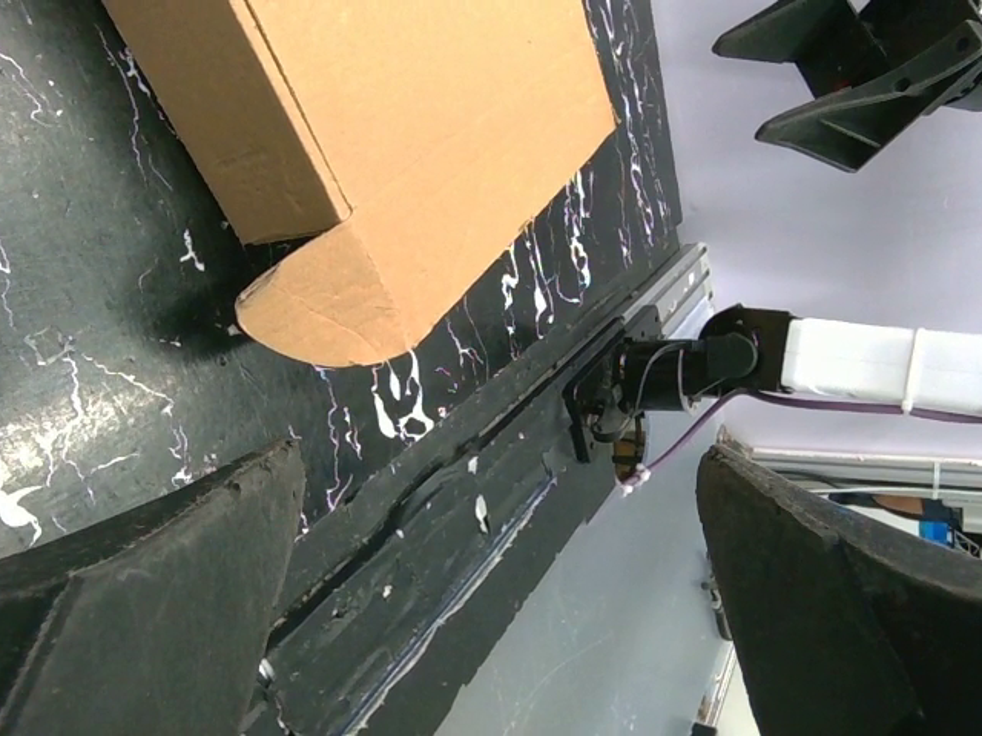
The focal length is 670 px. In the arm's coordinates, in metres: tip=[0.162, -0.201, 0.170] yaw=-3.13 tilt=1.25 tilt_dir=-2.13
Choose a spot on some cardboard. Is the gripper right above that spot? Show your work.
Cardboard: at (392, 123)
Where the gripper would land: (121, 436)
Offset right in the image ≈ 0.066 m
Offset up in the image ≈ 0.121 m
Image right, in the arm's axes = (cos(yaw), sin(yaw)) = (cos(-3.13), sin(-3.13)) = (-1.000, -0.012)
Image up, in the arm's axes = (-sin(yaw), cos(yaw)) = (0.012, -1.000)
Move = offset right × image right + offset up × image up = 0.066 × (-1.000, -0.012) + 0.121 × (0.012, -1.000) = (-0.065, -0.122) m
Target = tip + move = (0.162, -0.201) + (-0.065, -0.122) = (0.097, -0.323) m
Distance to move = √((-0.065)² + (-0.122)²) = 0.138 m
Lined up (within 0.02 m)? 0.138 ≥ 0.02, so no
